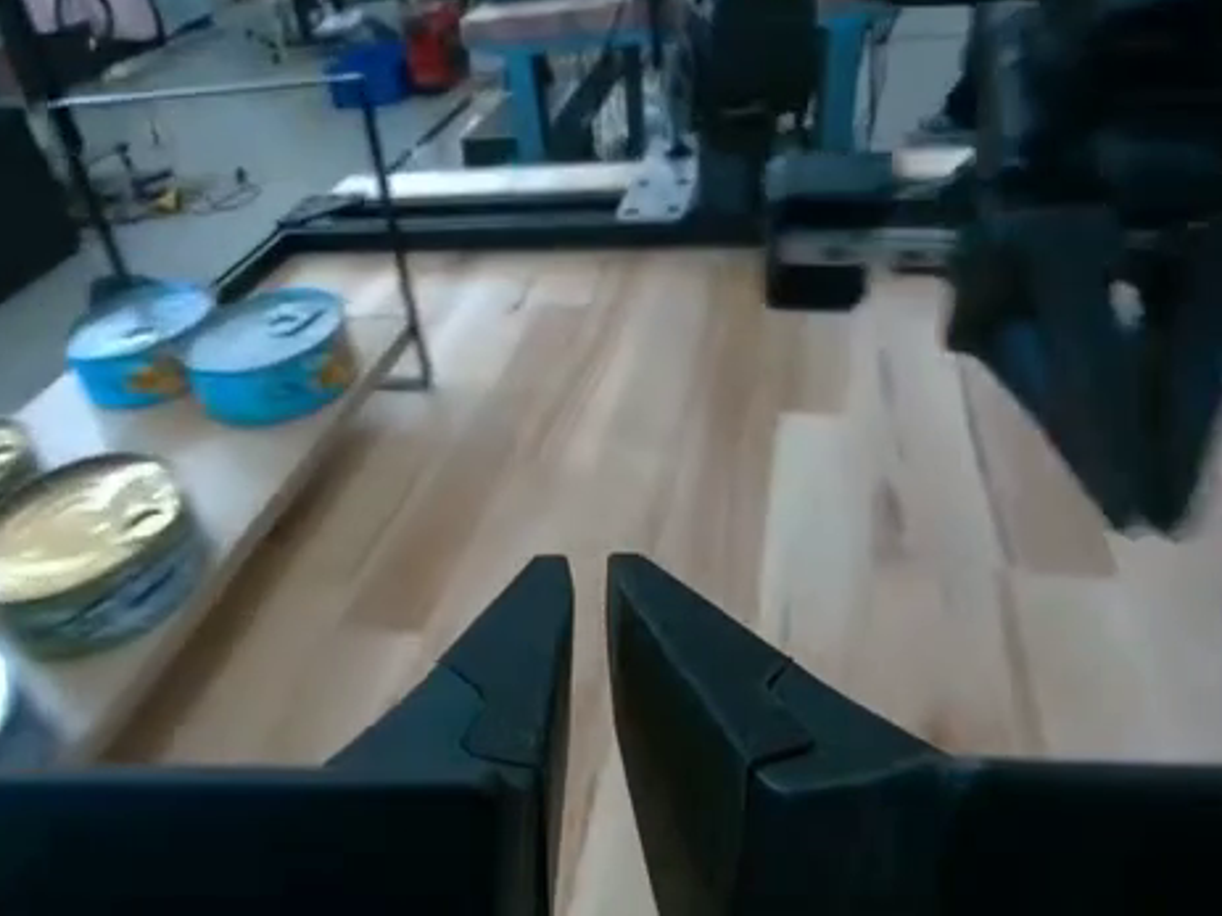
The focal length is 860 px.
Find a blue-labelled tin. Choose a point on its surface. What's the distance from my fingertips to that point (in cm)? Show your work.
Where the fingertips would meet: at (596, 598), depth ≈ 11.0 cm
Blue-labelled tin: at (275, 365), depth ≈ 40.9 cm
Ahead = object depth - fingertip depth = 40.9 - 11.0 = 29.9 cm
Right of the fingertips ≈ -12.5 cm
Down from the fingertips ≈ -5.9 cm
Distance = sqrt(ahead^2 + right^2 + down^2) = sqrt(29.9^2 + (-12.5)^2 + (-5.9)^2) = 32.9 cm
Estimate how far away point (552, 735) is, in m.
0.064
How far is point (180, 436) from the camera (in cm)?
42.8
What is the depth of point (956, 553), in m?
0.347
